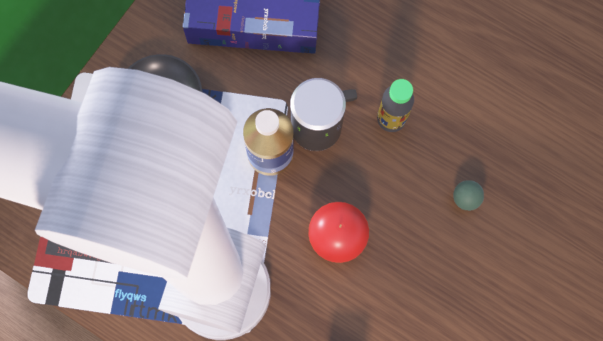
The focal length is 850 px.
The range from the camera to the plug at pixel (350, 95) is 1248mm.
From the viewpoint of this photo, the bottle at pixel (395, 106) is 1155mm away.
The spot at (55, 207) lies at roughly 529mm from the camera.
